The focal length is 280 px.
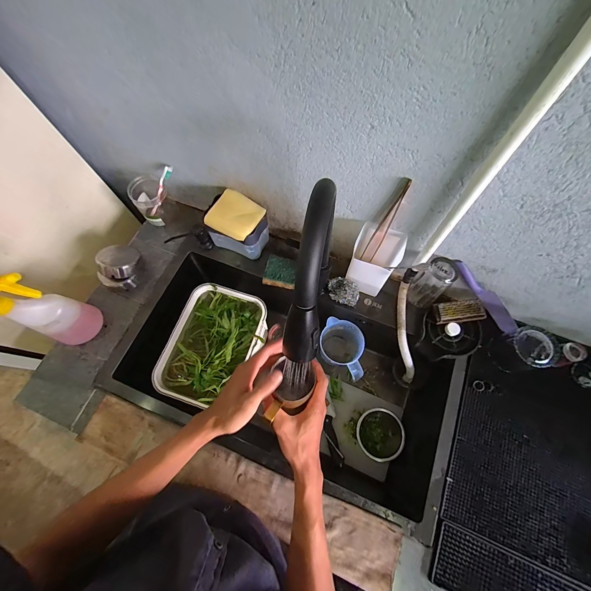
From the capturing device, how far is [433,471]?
0.564 metres

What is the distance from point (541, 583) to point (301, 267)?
702 mm

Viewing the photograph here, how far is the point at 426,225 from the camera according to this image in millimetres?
522

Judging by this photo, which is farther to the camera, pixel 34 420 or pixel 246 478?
pixel 34 420

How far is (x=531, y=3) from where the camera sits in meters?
0.246

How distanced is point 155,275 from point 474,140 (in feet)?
2.303

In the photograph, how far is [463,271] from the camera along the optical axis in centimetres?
56.9

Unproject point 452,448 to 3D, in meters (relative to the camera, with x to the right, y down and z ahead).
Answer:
(0.319, 0.310, 0.576)

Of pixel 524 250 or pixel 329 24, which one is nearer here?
pixel 329 24

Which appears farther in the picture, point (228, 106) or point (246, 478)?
point (246, 478)

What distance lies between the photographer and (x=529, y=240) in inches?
18.25

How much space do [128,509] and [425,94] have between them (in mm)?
651

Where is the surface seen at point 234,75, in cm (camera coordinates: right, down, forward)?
(-8.8, -31.7, 40.9)

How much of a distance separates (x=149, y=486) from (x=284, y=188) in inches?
21.70

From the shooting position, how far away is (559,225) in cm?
41.8

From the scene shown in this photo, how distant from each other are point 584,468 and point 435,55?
0.769 metres

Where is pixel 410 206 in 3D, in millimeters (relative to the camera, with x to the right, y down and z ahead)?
(202, -157, 499)

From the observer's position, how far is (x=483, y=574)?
0.502 meters

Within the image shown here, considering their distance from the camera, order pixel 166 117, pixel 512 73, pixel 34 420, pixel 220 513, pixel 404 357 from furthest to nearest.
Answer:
pixel 34 420 → pixel 404 357 → pixel 166 117 → pixel 220 513 → pixel 512 73

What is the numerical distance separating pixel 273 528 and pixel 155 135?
0.810m

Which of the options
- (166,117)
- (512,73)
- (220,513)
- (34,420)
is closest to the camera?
(512,73)

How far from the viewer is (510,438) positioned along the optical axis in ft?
1.882

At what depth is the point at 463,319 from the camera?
0.622 m
